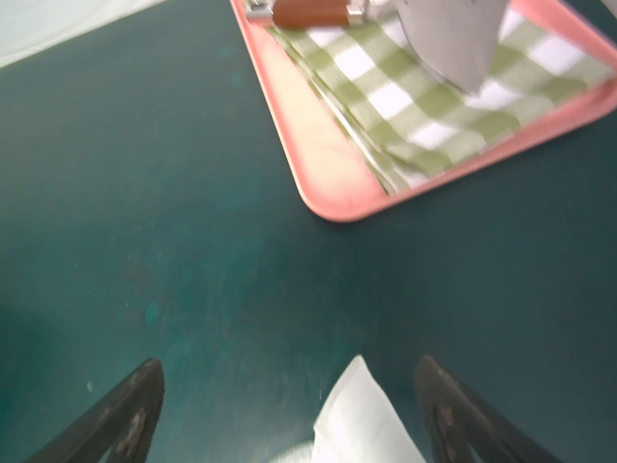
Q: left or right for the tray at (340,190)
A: right
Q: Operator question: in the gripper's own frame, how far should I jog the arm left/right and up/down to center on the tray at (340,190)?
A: 4.0 centimeters right, then 2.4 centimeters up
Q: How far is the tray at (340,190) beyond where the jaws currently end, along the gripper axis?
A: 12.3 centimeters
